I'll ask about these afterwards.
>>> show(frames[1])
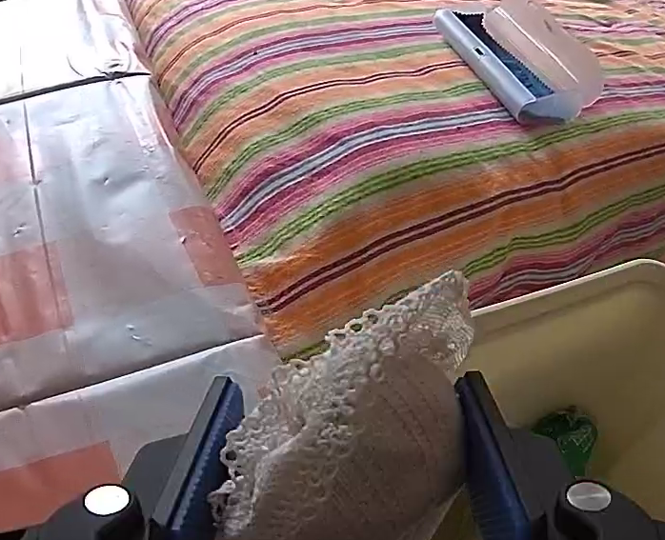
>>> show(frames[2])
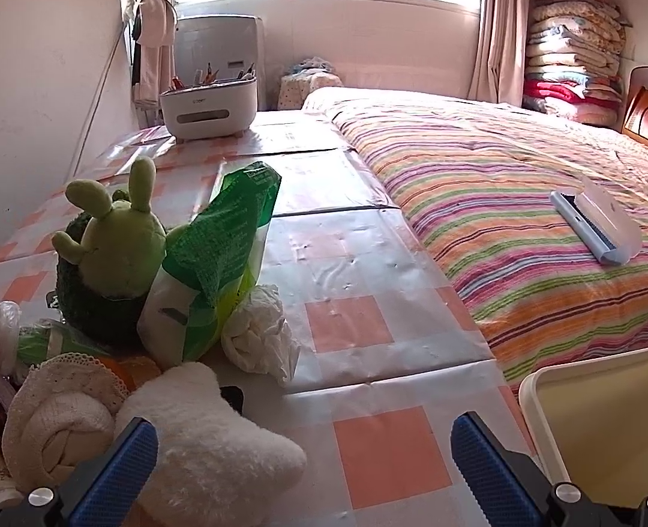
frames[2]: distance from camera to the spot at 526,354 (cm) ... 28
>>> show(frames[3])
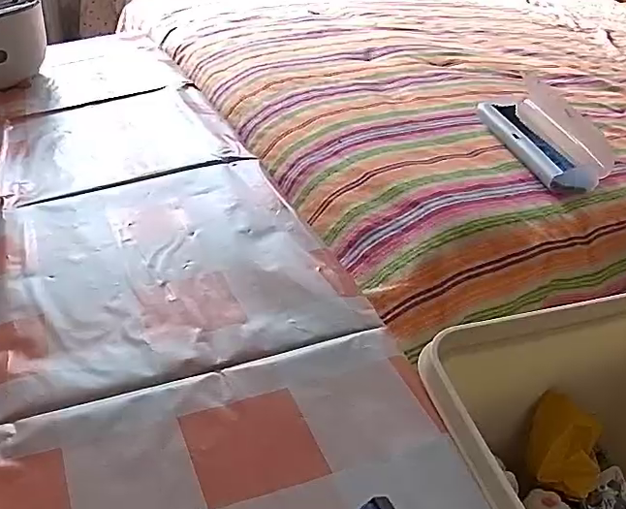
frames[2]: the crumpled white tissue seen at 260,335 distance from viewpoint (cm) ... 22
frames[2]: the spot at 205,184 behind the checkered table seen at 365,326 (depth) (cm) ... 25
